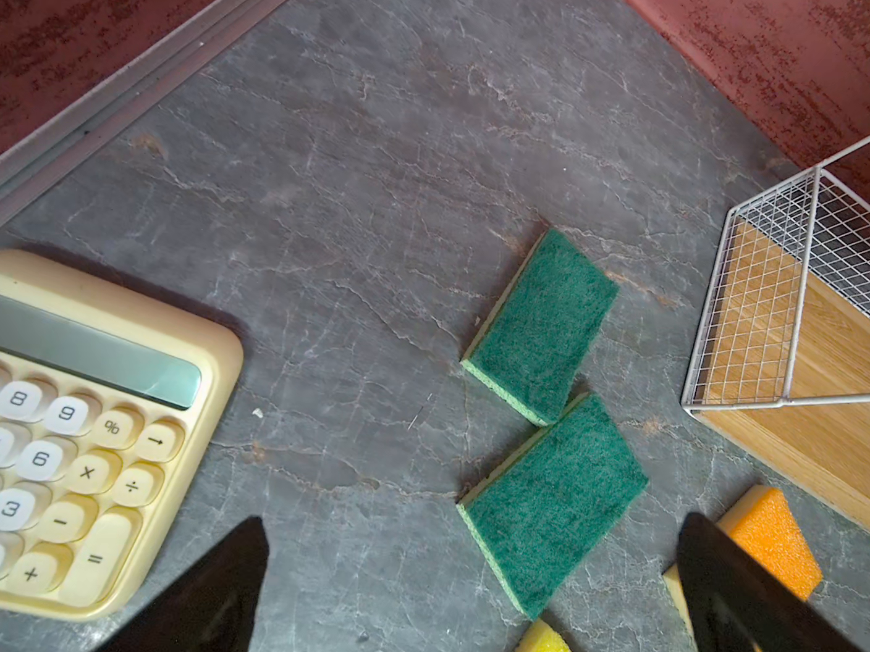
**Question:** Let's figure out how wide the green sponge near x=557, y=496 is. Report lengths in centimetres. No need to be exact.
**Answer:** ~7 centimetres

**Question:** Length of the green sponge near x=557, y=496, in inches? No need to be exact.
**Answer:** ~5 inches

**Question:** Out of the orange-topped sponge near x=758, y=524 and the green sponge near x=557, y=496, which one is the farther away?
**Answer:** the orange-topped sponge

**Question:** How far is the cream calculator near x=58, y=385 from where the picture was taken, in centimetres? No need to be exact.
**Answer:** ~19 centimetres

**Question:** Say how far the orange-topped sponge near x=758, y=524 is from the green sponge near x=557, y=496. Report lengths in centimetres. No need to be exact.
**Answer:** ~17 centimetres

